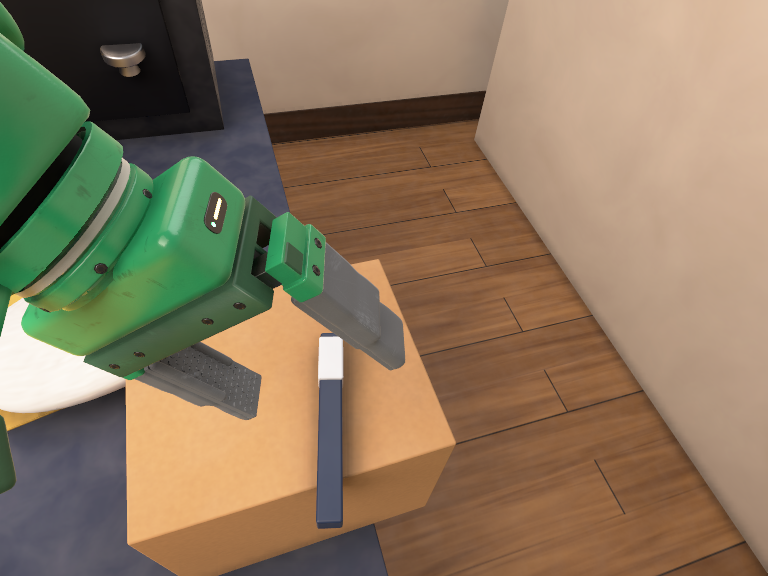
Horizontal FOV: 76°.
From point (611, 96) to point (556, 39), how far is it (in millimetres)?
313

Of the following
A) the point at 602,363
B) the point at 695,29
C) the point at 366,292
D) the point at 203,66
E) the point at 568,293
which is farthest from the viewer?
the point at 568,293

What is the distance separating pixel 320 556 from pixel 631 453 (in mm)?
1130

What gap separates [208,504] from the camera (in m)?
0.34

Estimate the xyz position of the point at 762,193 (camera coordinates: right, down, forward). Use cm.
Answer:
(77.7, -19.4, 100.8)

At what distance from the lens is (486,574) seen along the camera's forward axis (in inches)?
44.31

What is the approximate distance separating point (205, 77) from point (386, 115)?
4.572 ft

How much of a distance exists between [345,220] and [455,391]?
76.0cm

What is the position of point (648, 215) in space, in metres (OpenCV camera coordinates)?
(0.704, -0.193, 1.307)

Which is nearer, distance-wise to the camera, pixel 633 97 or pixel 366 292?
pixel 366 292

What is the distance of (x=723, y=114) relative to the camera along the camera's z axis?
3.464ft

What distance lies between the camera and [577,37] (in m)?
1.44

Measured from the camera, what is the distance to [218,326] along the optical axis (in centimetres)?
19.8

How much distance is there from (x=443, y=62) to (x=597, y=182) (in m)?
0.90

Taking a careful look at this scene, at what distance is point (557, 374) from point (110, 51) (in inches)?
52.33

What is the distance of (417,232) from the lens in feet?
5.89

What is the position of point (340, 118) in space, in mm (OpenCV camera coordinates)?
(-183, -712, 2063)

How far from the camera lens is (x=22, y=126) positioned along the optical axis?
0.14 meters

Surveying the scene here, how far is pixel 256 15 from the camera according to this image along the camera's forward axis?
1.67m

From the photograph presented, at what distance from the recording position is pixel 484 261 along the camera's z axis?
1.73m

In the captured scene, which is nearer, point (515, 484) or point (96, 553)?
point (96, 553)

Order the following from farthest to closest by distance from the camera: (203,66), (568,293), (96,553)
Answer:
(568,293)
(203,66)
(96,553)

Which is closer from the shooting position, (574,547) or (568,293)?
(574,547)
